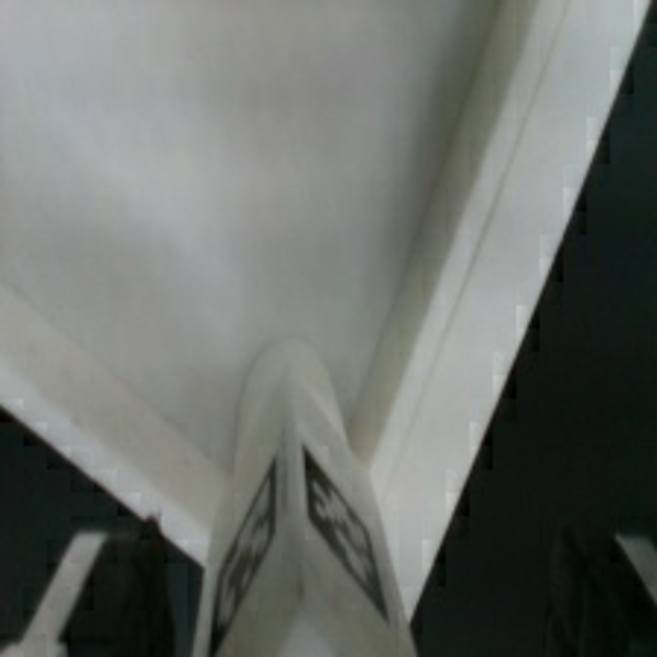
Depth of point column 36, row 60 from the viewer?
[1] 8 centimetres
[2] 13 centimetres
[3] 5 centimetres
[4] 23 centimetres

2

farther from camera: point column 215, row 456 than point column 92, row 54?
[1] Yes
[2] No

1

Is point column 432, row 30 in excess of 20 centimetres from the lens?
[1] No
[2] Yes

1

